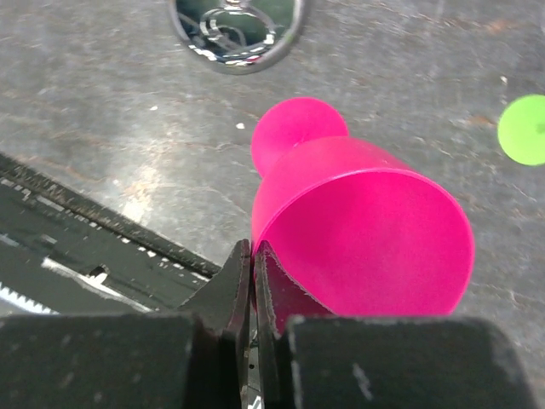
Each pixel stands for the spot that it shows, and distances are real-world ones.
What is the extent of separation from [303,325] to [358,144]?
124 millimetres

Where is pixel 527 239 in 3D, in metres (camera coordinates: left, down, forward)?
(-0.281, 0.038, 0.414)

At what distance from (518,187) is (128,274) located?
44.5 cm

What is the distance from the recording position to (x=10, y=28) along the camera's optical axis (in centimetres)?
39.6

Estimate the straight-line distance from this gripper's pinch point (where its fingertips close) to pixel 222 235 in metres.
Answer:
0.268

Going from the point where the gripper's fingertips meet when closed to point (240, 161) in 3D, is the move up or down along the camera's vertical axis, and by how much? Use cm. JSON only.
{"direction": "up", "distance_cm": 6.5}

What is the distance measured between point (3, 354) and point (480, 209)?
457 millimetres

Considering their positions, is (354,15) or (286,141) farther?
(354,15)

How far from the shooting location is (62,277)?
1.346 ft

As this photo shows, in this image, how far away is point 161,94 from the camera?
0.402m

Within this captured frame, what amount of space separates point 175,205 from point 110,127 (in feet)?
0.375

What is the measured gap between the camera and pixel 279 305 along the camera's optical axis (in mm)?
82

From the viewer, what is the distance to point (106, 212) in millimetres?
410

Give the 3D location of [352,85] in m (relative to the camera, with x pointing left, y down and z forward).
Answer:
(-0.086, -0.129, 0.403)

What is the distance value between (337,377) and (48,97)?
1.544 ft

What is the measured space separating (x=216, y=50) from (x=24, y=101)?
0.741 ft

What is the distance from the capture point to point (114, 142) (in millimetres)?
405

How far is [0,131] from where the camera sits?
0.403m

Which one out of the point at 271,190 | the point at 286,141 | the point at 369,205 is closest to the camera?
the point at 271,190

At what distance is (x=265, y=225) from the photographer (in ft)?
0.406

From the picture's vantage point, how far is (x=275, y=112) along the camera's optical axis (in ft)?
0.877

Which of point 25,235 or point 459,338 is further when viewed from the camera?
point 25,235

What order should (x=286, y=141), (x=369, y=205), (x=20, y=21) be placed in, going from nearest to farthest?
(x=369, y=205) < (x=286, y=141) < (x=20, y=21)

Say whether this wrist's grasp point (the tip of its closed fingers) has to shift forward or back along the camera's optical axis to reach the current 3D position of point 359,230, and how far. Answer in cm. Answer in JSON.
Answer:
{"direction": "forward", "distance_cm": 3.8}

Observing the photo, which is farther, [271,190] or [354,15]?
[354,15]

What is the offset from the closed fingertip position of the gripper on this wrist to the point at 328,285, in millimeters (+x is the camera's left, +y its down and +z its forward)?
(-35, 22, 32)

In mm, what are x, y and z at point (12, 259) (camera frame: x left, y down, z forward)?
(300, 63, 408)
